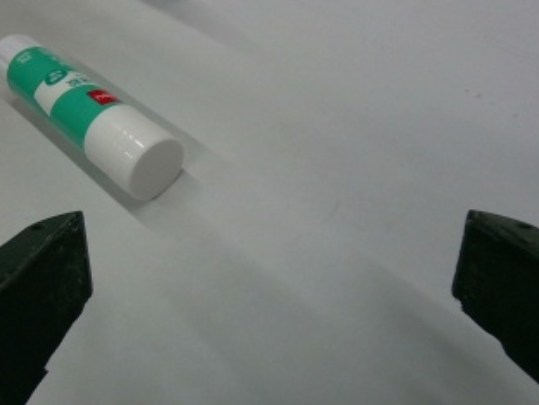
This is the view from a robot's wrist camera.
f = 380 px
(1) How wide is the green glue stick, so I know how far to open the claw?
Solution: ~2.2cm
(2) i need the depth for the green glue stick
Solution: ~12.5cm
